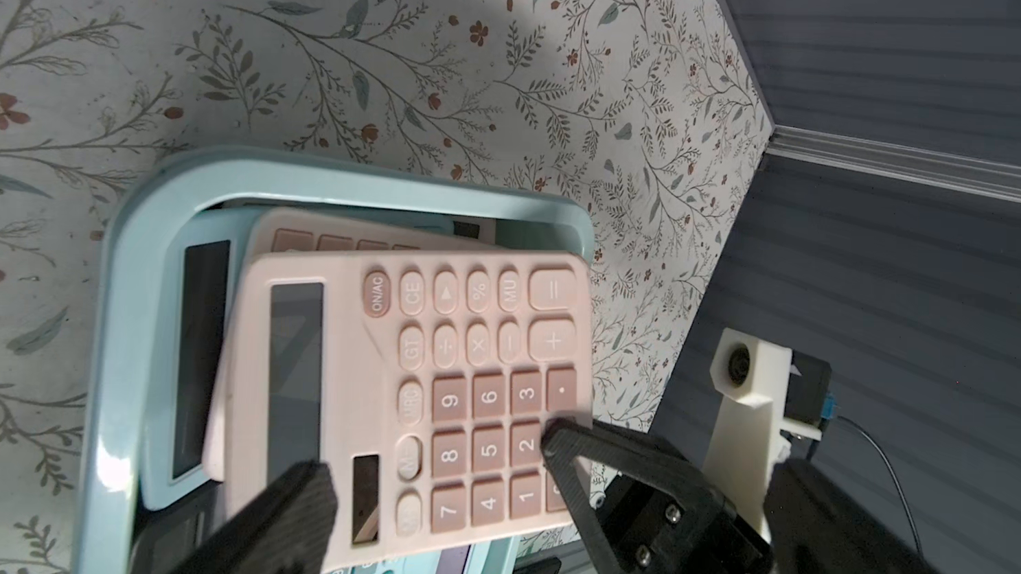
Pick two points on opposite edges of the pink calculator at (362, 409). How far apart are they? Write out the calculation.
Physical span ≈ 14.2 cm
Edge pixels: (224, 409), (590, 409)
Span in the image = 590 - 224 = 366 px
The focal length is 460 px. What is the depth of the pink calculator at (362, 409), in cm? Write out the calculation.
Depth = focal length * physical span / span in the image = 460 * 14.2 / 366 = 17.8 cm
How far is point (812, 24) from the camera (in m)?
0.589
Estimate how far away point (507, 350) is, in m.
0.198
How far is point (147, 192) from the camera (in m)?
0.126
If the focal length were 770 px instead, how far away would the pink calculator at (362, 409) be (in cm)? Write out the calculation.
Depth = focal length * physical span / span in the image = 770 * 14.2 / 366 = 29.9 cm
